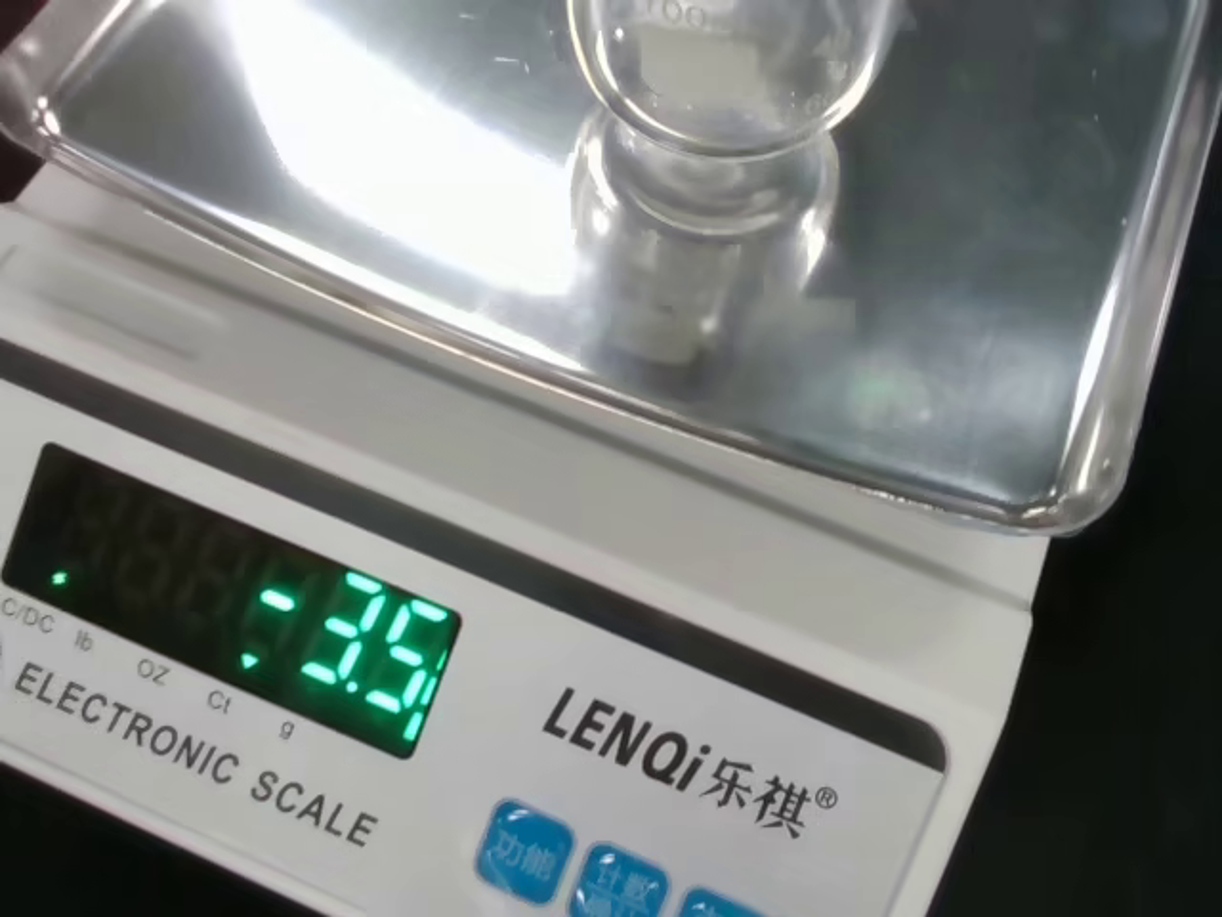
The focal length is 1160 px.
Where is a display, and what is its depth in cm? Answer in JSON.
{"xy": [273, 619], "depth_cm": 19.2}
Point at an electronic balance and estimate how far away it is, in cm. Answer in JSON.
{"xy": [541, 405], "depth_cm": 19.3}
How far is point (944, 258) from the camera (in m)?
0.188
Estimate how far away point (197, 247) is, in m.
0.203
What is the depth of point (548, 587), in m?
0.185
